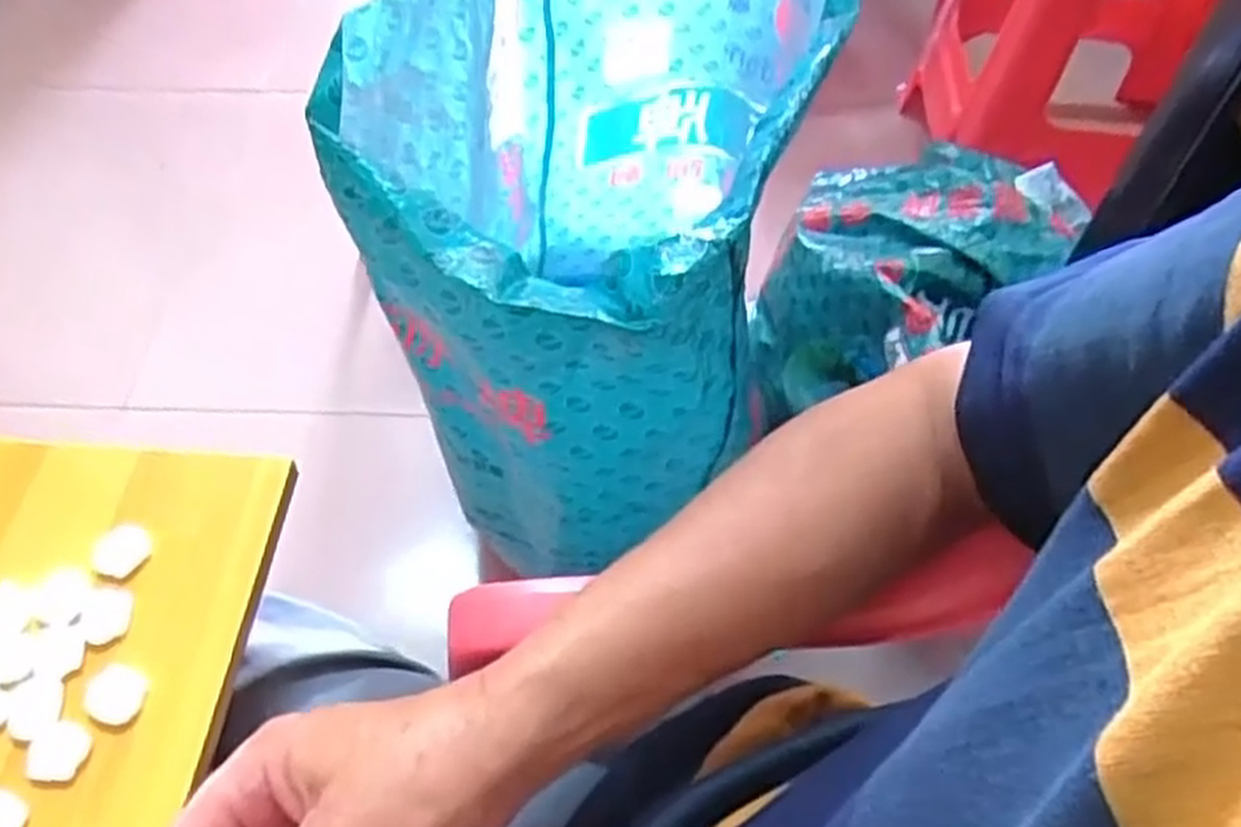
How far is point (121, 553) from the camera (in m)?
0.417
